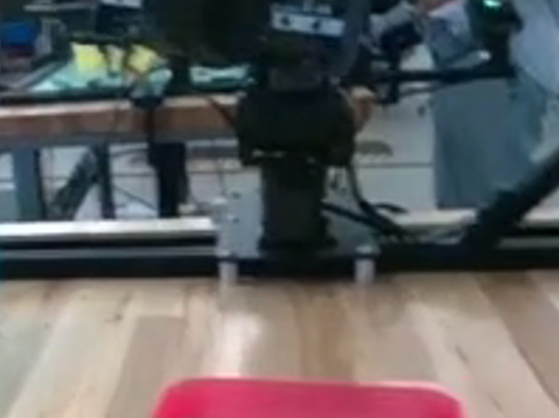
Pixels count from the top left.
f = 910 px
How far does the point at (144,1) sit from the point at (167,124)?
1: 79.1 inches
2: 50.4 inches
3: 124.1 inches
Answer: 2
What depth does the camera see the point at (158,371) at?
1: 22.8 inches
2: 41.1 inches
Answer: 1
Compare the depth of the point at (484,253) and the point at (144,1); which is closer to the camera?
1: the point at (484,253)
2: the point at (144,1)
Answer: 2
